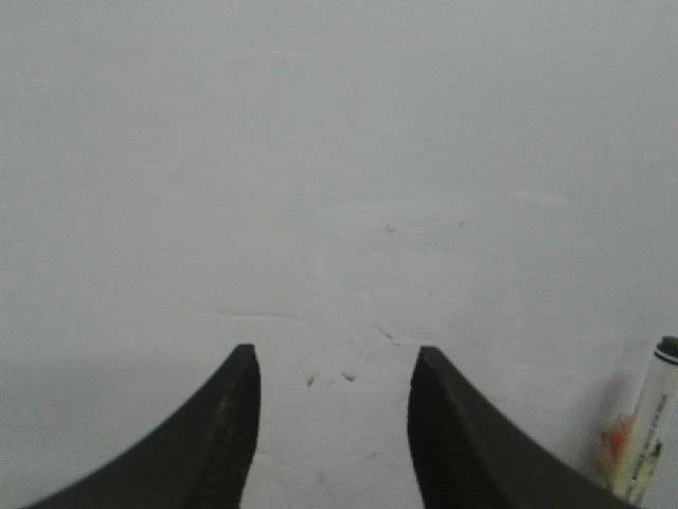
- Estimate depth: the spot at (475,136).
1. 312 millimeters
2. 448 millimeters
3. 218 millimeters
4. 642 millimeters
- 3
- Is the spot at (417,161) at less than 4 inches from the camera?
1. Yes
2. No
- 2
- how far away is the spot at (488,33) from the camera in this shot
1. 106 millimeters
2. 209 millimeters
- 2
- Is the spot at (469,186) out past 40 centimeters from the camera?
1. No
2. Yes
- 1
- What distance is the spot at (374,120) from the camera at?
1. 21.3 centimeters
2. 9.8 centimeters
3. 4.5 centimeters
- 1
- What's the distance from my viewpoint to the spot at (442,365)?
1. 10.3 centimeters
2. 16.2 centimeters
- 1
